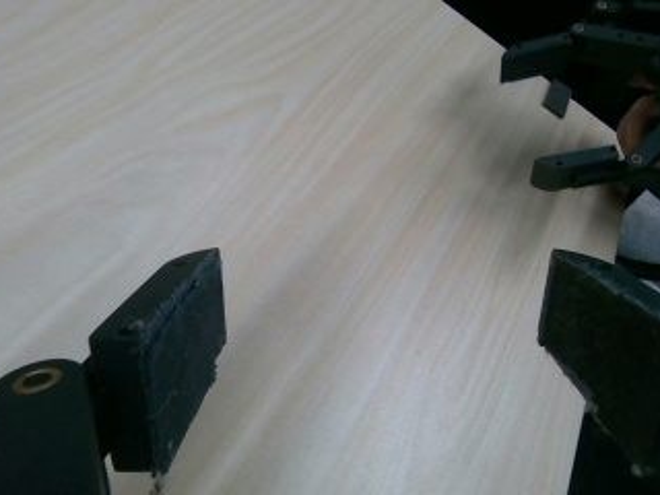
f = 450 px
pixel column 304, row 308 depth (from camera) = 21 cm
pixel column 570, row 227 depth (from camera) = 30 cm
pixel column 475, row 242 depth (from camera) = 27 cm
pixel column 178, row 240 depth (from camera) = 20 cm
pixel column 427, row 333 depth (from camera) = 22 cm
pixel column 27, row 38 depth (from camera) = 23 cm
